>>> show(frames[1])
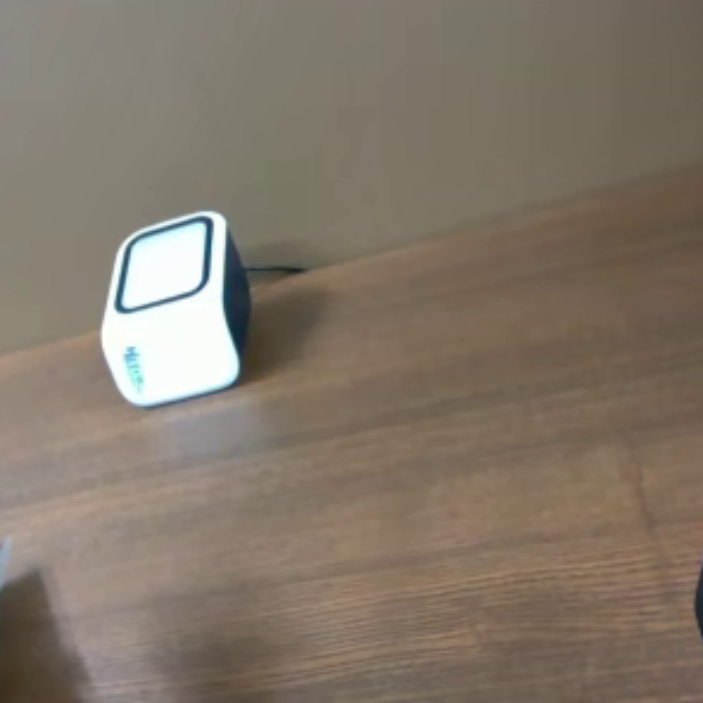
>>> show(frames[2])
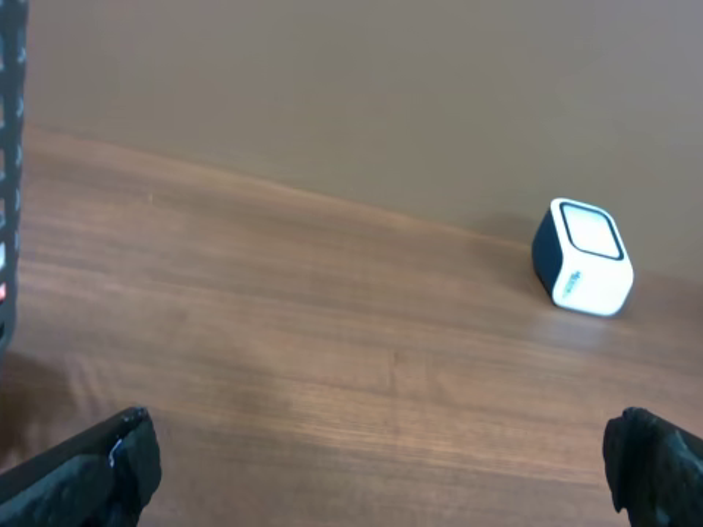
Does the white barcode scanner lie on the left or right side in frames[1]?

Left.

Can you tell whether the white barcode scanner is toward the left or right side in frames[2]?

Right.

